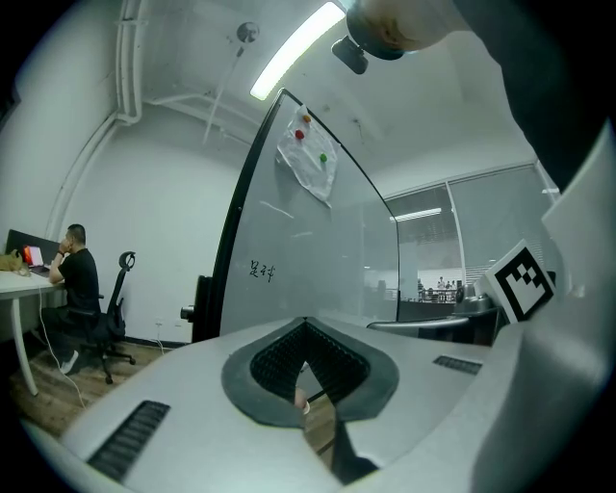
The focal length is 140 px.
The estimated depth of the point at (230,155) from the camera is 208.2 cm.
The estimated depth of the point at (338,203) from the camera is 44.6 cm.
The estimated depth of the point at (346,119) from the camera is 204.1 cm.
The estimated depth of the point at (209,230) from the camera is 179.6 cm.
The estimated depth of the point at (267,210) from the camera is 26.2 cm.
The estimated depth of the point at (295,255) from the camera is 30.3 cm.
